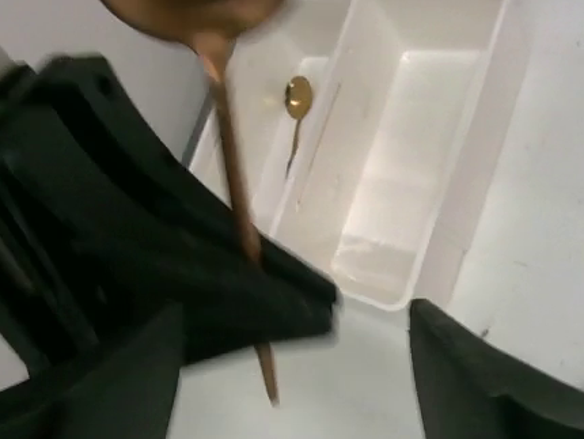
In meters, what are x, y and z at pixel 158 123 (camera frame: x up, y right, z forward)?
(0.136, -0.189, 0.774)

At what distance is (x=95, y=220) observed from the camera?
0.147m

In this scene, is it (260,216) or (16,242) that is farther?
(260,216)

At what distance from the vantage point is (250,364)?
0.551 m

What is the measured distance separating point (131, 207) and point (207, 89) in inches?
27.64

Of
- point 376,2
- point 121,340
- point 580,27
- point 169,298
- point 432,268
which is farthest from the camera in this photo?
point 376,2

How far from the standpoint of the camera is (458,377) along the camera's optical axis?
0.308 feet

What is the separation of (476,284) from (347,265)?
12.5cm

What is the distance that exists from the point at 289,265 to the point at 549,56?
1.240ft

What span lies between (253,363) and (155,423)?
0.443 metres

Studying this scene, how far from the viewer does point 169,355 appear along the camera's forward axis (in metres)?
0.131

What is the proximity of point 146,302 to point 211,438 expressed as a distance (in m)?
0.441

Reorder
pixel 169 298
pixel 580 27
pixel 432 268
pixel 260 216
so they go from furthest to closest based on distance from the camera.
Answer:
pixel 260 216
pixel 580 27
pixel 432 268
pixel 169 298

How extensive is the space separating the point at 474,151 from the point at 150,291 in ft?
1.000

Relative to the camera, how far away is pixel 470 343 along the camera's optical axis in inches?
4.09

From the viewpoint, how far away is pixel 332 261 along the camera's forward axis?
1.683ft

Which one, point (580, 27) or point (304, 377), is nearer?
point (580, 27)

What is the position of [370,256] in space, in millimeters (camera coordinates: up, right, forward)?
(-34, 73, 496)

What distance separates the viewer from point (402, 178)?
1.633ft

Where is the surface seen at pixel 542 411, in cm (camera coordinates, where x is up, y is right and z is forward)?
(-2.6, 3.4, 6.9)

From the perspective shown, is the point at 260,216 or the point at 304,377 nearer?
the point at 304,377

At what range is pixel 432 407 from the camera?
115mm

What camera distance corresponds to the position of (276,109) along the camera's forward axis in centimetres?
61.7
